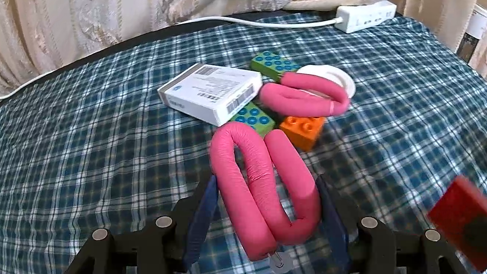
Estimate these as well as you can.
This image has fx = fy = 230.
Hey, quick one: is the white carton at (x=208, y=92) or the bent pink foam curler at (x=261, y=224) the smaller object in real life? Answer in JSON.
Answer:
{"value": "bent pink foam curler"}
To get the white power strip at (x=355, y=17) over to the white carton at (x=208, y=92), would it have to go right or left in the image? Answer in JSON.
Answer:
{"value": "left"}
Express, in the camera's frame, the shift needed to bring the orange brick at (x=302, y=130) to the location of the bent pink foam curler at (x=261, y=224): left/right, up/down, forward/back. (Unit: millimetres) Use signs: + is left and up and forward. Answer in JSON.
Answer:
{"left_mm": 33, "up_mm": -37, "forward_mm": -98}
Judging by depth from the camera, is the orange brick at (x=302, y=130) farther or closer than the white power strip? Answer in JSON.
Answer:
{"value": "closer"}
On screen, must the bent pink foam curler move down or up to reach the white carton at (x=208, y=92)? Answer in JSON.
Answer:
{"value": "up"}
So to get the white power strip to the white carton at (x=208, y=92), are we moving it closer to the camera or farther from the camera? Answer in JSON.
Answer:
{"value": "closer"}
